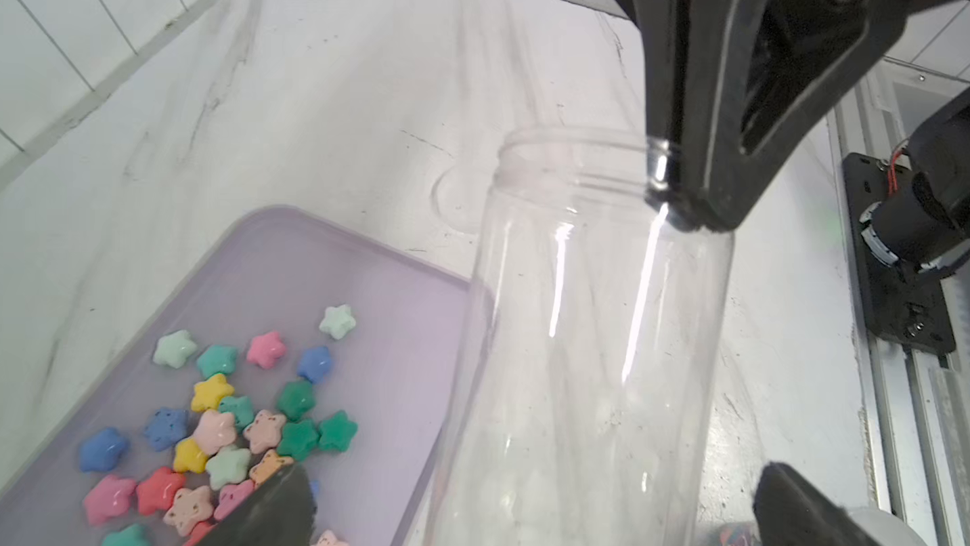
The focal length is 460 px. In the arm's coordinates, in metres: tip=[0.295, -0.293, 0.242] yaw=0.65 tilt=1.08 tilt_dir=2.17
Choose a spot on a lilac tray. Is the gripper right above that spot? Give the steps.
Lilac tray: pixel (308, 277)
Spot straight below the gripper: (490, 539)
Error right in the image ≈ -0.143 m
Error up in the image ≈ 0.155 m
Image right, in the arm's axes = (cos(yaw), sin(yaw)) = (cos(0.65), sin(0.65)) = (0.796, 0.605)
Image up, in the arm's axes = (-sin(yaw), cos(yaw)) = (-0.605, 0.796)
Move = error right × image right + error up × image up = -0.143 × (0.796, 0.605) + 0.155 × (-0.605, 0.796) = (-0.208, 0.037) m
Target = tip + move = (0.295, -0.293) + (-0.208, 0.037) = (0.087, -0.256) m
Distance to move = √((-0.208)² + 0.037²) = 0.211 m
Lined up (within 0.02 m)? 0.211 ≥ 0.02, so no
